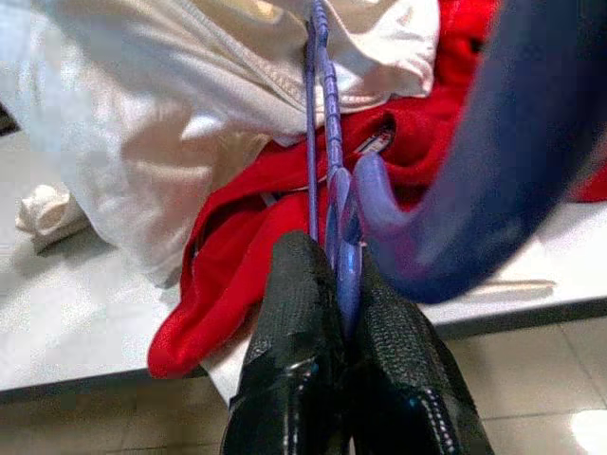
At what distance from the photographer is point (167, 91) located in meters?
0.206

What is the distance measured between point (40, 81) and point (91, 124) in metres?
0.030

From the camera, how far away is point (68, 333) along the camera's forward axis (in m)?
0.245

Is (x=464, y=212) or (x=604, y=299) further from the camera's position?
(x=604, y=299)

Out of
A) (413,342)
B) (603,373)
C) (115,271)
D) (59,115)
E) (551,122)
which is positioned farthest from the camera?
(603,373)

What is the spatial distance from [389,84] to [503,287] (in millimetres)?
128

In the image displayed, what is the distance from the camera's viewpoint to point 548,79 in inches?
1.45

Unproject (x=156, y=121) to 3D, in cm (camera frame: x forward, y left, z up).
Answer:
(21.0, 8.0, 5.7)

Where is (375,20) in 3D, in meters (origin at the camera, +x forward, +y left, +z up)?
(0.235, -0.045, 0.127)

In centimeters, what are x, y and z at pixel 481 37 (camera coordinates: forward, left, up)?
(22.6, -10.6, 11.2)

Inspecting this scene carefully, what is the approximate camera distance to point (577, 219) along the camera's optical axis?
199 mm

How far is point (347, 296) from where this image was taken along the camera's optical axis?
6.9 centimetres

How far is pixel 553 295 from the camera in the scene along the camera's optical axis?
171mm

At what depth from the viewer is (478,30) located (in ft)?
0.744

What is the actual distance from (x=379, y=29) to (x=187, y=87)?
12.3 centimetres

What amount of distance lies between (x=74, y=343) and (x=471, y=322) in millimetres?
228

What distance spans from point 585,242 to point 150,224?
0.785 ft

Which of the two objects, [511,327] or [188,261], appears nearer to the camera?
[511,327]

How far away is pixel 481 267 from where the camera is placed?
0.148 ft

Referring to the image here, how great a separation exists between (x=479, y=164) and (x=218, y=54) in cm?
18.4

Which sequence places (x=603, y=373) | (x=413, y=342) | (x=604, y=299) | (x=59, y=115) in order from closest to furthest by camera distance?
(x=413, y=342) → (x=604, y=299) → (x=59, y=115) → (x=603, y=373)

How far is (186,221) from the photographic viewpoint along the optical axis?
0.249 meters

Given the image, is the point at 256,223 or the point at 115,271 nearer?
the point at 256,223
